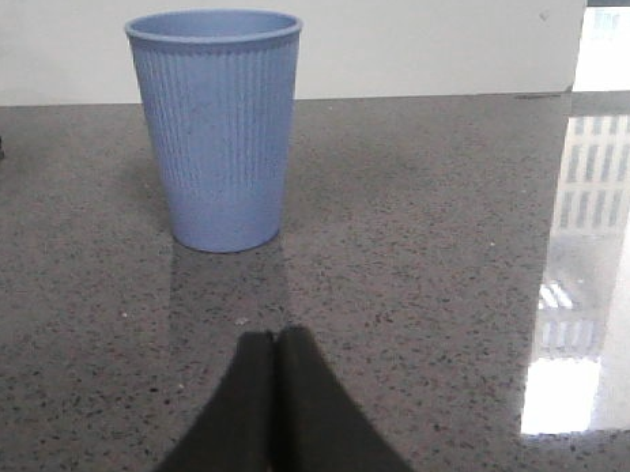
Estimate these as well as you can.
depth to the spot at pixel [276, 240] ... 343mm
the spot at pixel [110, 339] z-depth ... 267mm
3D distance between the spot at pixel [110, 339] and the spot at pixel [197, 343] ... 35mm
